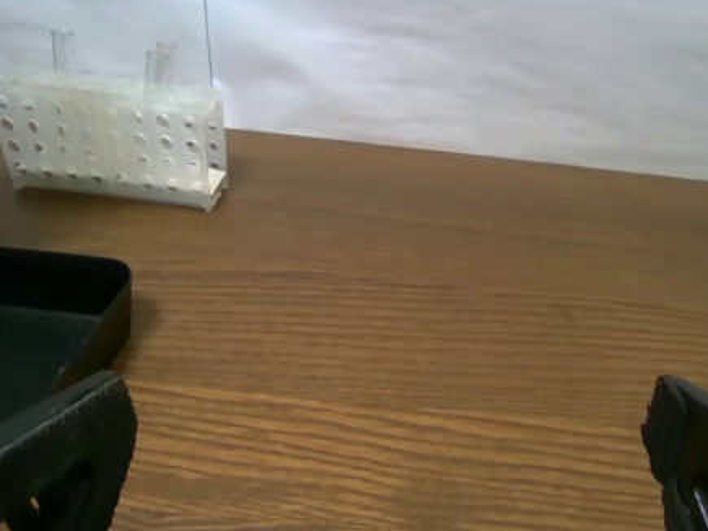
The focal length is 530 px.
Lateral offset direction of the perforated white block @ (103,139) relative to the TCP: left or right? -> left
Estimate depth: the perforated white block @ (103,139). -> 44.7 centimetres
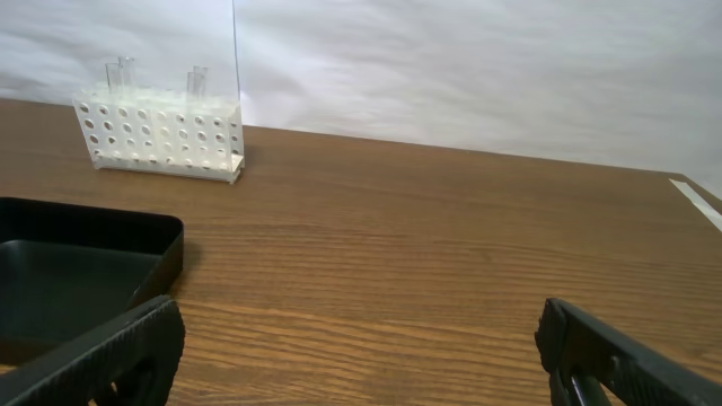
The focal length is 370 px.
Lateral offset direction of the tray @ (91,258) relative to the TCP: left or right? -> left
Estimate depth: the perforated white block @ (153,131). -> 44.6 centimetres
